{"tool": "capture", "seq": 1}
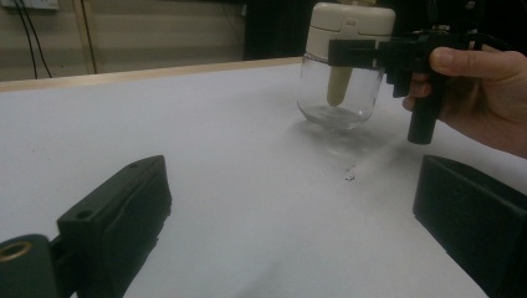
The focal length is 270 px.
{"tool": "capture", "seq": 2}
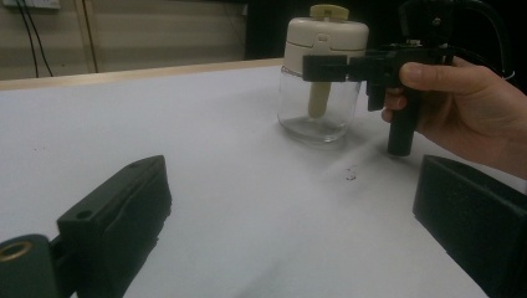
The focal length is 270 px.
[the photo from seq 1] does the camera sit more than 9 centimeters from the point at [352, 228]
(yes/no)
yes
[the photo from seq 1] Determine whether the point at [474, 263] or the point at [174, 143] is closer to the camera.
point at [474, 263]
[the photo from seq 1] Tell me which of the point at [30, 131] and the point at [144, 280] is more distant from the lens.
point at [30, 131]
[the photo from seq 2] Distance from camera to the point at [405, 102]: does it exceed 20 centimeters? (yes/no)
yes
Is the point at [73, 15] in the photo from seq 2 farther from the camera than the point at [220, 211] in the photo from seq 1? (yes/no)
yes
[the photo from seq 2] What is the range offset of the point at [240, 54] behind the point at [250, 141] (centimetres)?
157.9
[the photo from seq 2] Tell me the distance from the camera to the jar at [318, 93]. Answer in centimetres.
25.9
